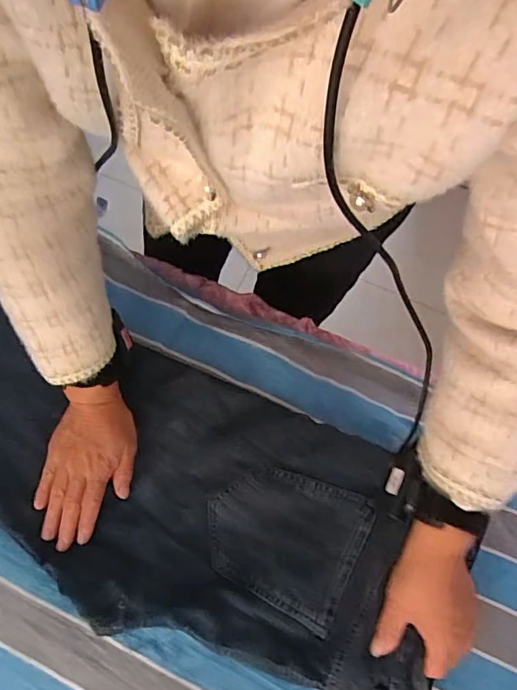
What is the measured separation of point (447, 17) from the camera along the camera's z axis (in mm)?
218

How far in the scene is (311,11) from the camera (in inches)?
8.34

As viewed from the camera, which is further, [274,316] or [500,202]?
[274,316]

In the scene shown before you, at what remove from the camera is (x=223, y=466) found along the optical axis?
0.56 meters

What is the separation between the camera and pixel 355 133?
25.6cm

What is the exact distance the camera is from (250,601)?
49.0 centimetres

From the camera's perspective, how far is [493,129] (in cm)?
22.6

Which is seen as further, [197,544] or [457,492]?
[197,544]

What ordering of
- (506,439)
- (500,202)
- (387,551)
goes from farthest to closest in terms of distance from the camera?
(387,551) → (506,439) → (500,202)

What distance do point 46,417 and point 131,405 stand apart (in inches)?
4.41

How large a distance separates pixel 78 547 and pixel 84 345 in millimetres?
222

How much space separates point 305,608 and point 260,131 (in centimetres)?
43.5

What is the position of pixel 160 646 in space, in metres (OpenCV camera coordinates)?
(-0.103, 0.316, 0.485)

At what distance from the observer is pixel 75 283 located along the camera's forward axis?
445 millimetres

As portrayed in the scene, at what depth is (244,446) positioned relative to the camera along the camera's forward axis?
0.57 m

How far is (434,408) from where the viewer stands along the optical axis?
0.45m

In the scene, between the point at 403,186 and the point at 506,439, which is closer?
the point at 403,186

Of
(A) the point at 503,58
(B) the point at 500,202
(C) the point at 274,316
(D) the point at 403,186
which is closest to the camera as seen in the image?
(A) the point at 503,58

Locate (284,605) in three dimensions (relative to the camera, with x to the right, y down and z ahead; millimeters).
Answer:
(27, 269, 490)

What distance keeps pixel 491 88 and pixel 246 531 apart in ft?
1.46

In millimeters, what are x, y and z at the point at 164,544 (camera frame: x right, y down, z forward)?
(-103, 217, 518)

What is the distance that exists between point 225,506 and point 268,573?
0.280 ft

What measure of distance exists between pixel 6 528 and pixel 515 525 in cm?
56.5
